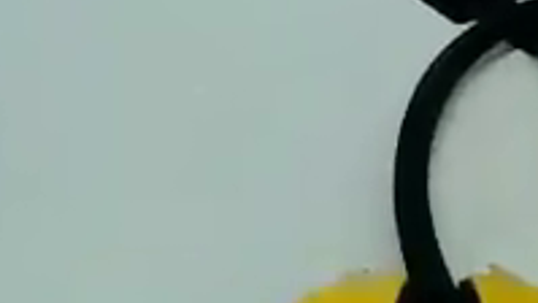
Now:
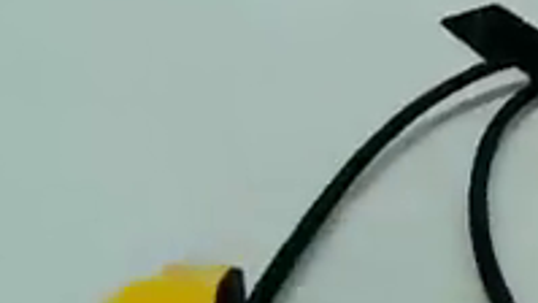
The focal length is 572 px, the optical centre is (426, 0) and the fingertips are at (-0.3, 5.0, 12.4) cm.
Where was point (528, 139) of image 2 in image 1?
[479, 92]
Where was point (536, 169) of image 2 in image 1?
[486, 123]
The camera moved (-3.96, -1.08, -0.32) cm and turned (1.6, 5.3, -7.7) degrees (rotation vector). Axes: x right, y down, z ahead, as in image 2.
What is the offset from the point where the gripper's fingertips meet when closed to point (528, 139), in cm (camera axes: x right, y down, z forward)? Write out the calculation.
Match in image 1: (479, 92)
Lens distortion: small
With the camera's turn undone = (479, 92) rotated by (-1.6, -5.3, 7.7) degrees = (412, 111)
Disparity in x = 412 - 528 = -116 px
Pixels from centre = 412 - 426 = -14 px
Depth = (focal length * move right - pixels from centre * move ahead) / disparity = (572 * (-3.96) - (-14) * (-0.32)) / (-116) = (-2265.12 - 4.48) / (-116) = -2269.6 / (-116) = 19.6 cm
Right of the camera ~ 3.6 cm
Down from the camera ~ 4.9 cm
From the fingertips = (right, down, depth) - fingertips = (3.6, 4.9, 19.6) - (-0.3, 5.0, 12.4) = (3.9, -0.1, 7.2) cm
Would the fingertips close on that exact spot? no
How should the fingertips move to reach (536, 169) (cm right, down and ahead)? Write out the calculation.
Match in image 1: (486, 123)
Lens distortion: small
With the camera's turn undone = (486, 123) rotated by (-1.6, -5.3, 7.7) degrees = (415, 143)
Disparity in x = 415 - 536 = -121 px
Pixels from centre = 415 - 426 = -11 px
Depth = (focal length * move right - pixels from centre * move ahead) / disparity = (572 * (-3.96) - (-11) * (-0.32)) / (-121) = (-2265.12 - 3.52) / (-121) = -2268.64 / (-121) = 18.7 cm
Right of the camera ~ 3.8 cm
Down from the camera ~ 5.8 cm
From the fingertips = (right, down, depth) - fingertips = (3.8, 5.8, 18.7) - (-0.3, 5.0, 12.4) = (4.1, 0.8, 6.3) cm
Would the fingertips close on that exact spot? no
